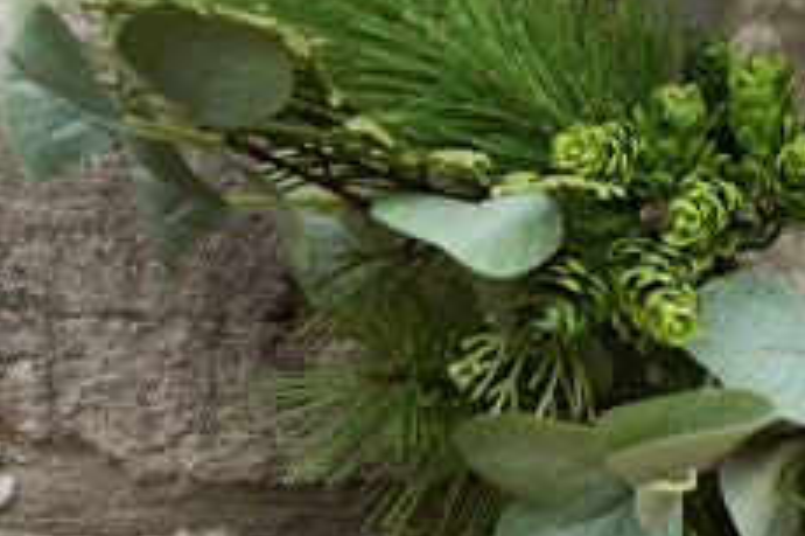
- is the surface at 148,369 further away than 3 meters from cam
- no
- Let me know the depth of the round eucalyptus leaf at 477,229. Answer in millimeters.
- about 1128 millimeters
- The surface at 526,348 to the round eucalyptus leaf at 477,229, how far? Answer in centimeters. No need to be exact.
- about 5 centimeters
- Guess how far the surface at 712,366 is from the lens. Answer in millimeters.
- about 1160 millimeters
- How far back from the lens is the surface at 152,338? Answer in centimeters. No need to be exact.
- about 125 centimeters
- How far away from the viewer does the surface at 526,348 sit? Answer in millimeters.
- about 1166 millimeters
